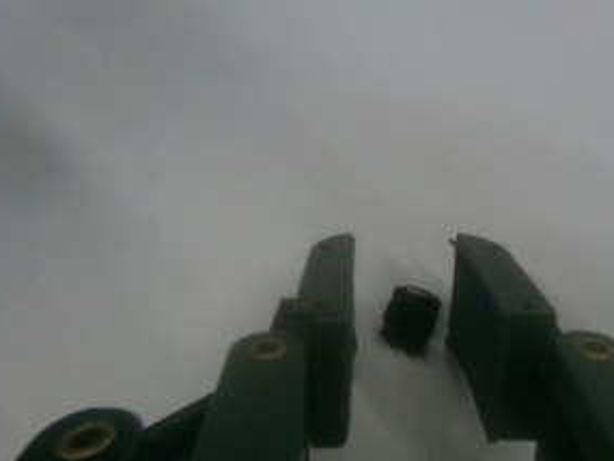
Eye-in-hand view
> Planning a pinch grasp: is the small black knob narrower than the 1 in finger gap? Return a boolean.
true
